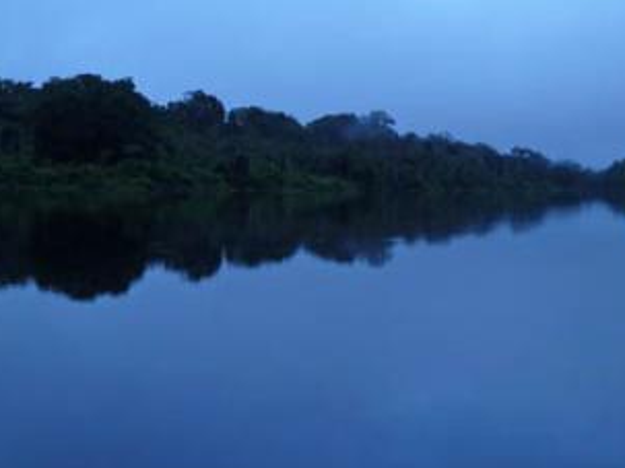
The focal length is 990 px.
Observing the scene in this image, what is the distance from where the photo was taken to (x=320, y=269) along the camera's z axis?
59.2ft

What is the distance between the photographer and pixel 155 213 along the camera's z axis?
38213 millimetres

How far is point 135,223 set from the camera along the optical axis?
31.1 m

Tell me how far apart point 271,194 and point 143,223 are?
39.8 meters

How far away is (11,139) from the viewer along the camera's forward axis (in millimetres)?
73127

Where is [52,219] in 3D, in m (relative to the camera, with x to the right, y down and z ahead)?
(-7.71, -0.54, 31.83)

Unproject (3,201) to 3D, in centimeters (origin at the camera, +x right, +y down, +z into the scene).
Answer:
(-1266, -153, 4408)

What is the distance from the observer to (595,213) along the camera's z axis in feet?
187

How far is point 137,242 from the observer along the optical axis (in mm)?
23588

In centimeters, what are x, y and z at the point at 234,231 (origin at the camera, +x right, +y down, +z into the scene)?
(-212, -11, 2883)

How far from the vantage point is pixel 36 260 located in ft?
60.8

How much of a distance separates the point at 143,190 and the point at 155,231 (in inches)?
1311

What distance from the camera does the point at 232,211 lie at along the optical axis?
141ft

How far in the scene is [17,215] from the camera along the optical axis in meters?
33.3
